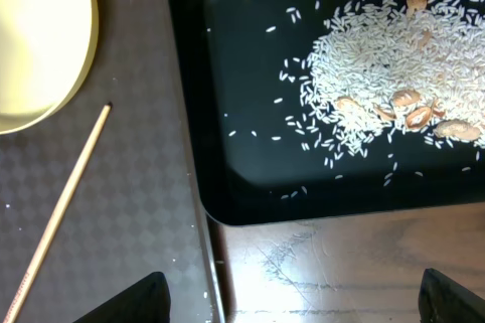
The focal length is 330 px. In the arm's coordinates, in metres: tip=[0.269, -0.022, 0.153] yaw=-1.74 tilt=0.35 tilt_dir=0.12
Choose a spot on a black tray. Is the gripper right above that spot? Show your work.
Black tray: pixel (254, 169)
Where the gripper would land: (309, 210)
Offset right in the image ≈ -0.044 m
Offset up in the image ≈ 0.028 m
Image right, in the arm's axes = (cos(yaw), sin(yaw)) = (cos(-1.74), sin(-1.74)) = (-0.168, -0.986)
Image up, in the arm's axes = (-sin(yaw), cos(yaw)) = (0.986, -0.168)
Move = offset right × image right + offset up × image up = -0.044 × (-0.168, -0.986) + 0.028 × (0.986, -0.168) = (0.035, 0.039) m
Target = tip + move = (0.269, -0.022) + (0.035, 0.039) = (0.304, 0.017) m
Distance to move = √(0.035² + 0.039²) = 0.052 m
Lined up (within 0.02 m)? 0.052 ≥ 0.02, so no
